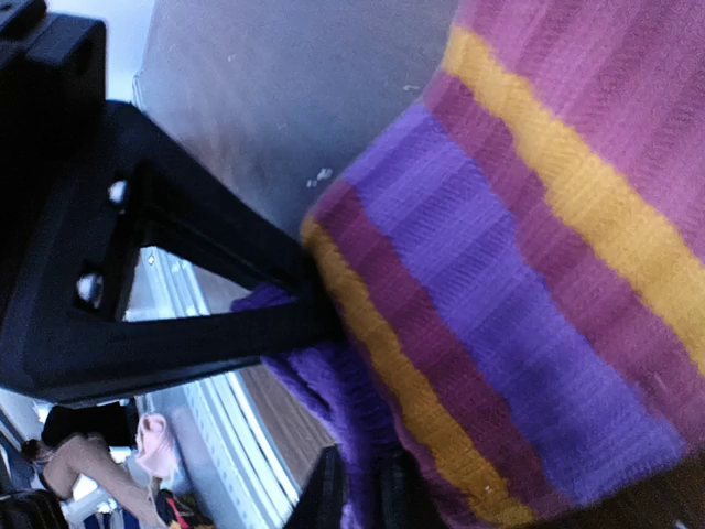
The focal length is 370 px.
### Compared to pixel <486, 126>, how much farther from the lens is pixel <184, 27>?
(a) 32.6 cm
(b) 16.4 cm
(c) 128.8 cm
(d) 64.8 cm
b

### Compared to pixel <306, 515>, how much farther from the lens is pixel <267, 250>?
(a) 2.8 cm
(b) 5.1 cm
a

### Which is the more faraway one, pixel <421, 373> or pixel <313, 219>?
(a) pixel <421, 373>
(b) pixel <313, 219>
b

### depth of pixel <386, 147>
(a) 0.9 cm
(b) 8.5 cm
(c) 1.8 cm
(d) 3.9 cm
b

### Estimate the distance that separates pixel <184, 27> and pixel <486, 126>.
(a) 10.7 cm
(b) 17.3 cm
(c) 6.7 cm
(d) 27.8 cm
d

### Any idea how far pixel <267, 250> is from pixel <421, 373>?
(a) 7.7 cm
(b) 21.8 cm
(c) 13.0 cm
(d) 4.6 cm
d

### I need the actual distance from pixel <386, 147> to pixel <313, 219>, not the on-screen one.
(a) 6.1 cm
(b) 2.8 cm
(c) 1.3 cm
b

